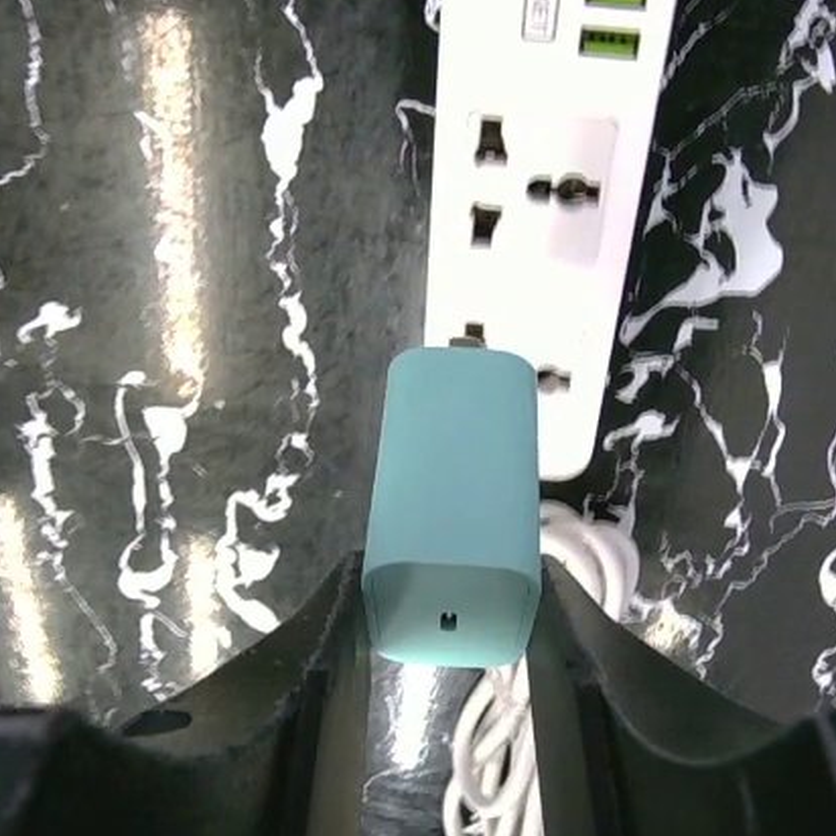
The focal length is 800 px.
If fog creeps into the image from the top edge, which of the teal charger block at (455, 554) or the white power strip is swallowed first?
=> the white power strip
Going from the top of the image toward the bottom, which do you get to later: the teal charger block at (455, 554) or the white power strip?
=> the teal charger block
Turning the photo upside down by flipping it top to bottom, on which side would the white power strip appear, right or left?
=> right
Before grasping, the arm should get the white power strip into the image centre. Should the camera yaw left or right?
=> right
